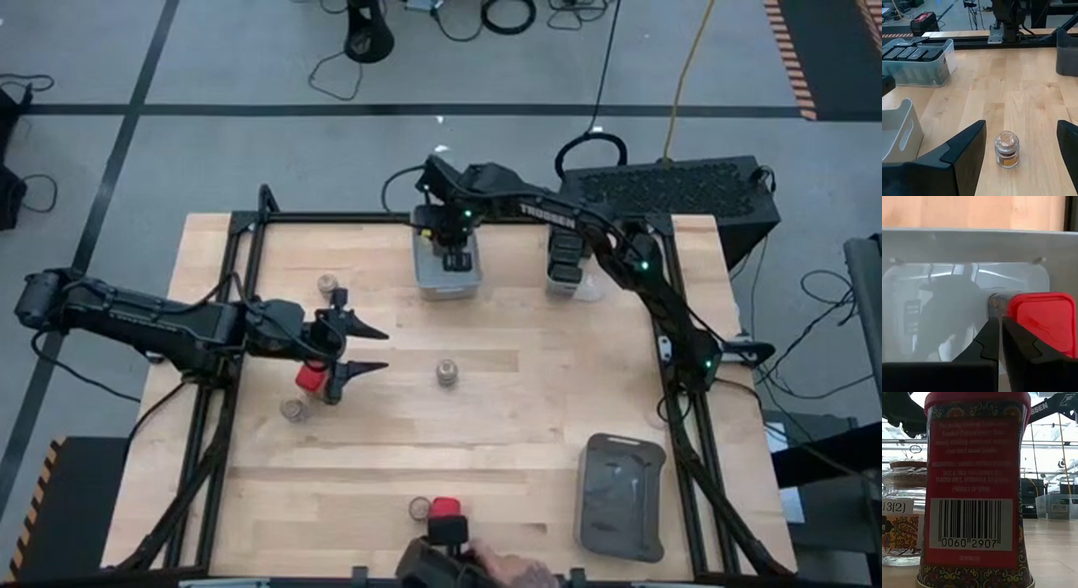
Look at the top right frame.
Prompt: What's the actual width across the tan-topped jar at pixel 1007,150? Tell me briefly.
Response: The width across the tan-topped jar at pixel 1007,150 works out to 1.5 in.

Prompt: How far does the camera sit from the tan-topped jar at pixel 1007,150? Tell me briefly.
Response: The tan-topped jar at pixel 1007,150 sits 10.5 in from the camera.

